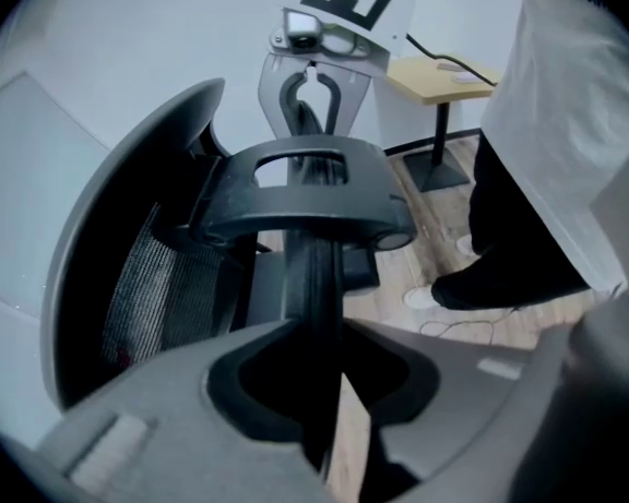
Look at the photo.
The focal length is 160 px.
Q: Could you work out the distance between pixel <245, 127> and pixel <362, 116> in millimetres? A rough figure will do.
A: 762
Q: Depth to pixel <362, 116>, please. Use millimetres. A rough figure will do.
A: 854
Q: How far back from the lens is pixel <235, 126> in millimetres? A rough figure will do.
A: 812
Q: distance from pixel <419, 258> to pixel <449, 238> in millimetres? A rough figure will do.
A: 219
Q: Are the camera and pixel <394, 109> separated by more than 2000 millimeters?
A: No.
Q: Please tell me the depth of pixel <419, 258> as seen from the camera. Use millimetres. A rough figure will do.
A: 834
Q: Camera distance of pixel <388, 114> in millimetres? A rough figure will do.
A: 837
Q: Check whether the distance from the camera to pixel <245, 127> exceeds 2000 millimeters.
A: No.
